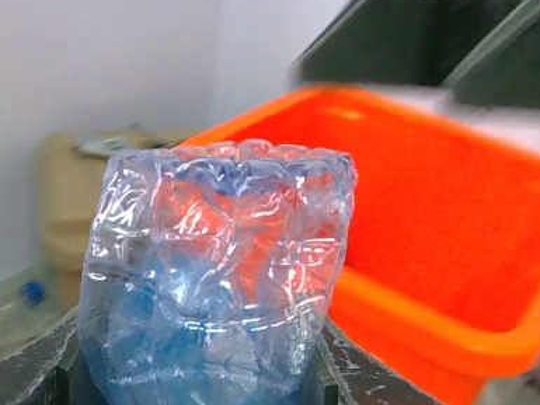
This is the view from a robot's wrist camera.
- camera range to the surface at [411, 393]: 8.6 cm.
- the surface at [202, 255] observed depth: 11.5 cm.
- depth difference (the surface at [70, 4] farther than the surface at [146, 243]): 67.3 cm.
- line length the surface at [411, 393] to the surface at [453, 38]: 24.6 cm.
